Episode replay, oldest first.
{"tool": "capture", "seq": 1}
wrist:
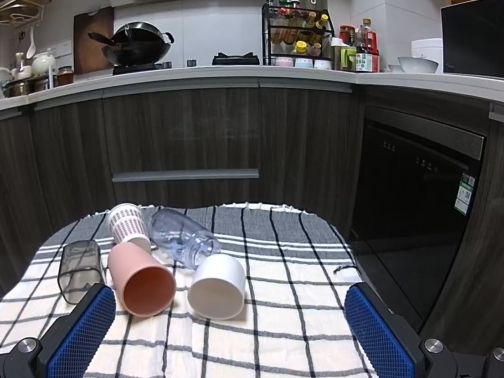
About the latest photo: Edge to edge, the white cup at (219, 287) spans 6.4 cm.
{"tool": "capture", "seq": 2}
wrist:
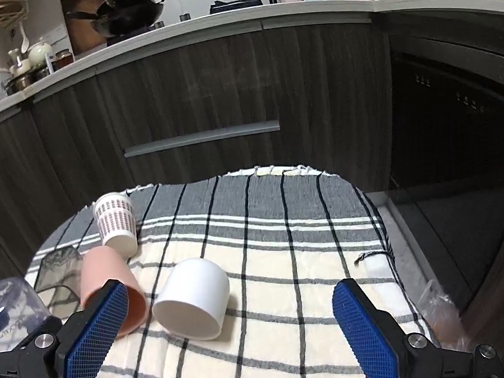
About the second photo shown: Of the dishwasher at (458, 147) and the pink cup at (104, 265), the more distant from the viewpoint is the dishwasher.
